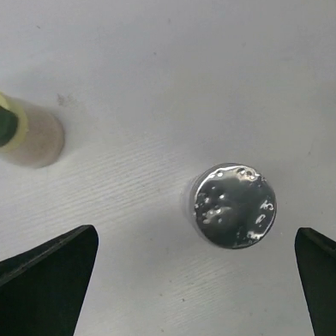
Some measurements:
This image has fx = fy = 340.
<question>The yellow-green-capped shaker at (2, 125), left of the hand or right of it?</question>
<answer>left</answer>
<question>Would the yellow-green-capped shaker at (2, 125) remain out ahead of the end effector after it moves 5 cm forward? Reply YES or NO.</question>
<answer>YES.</answer>
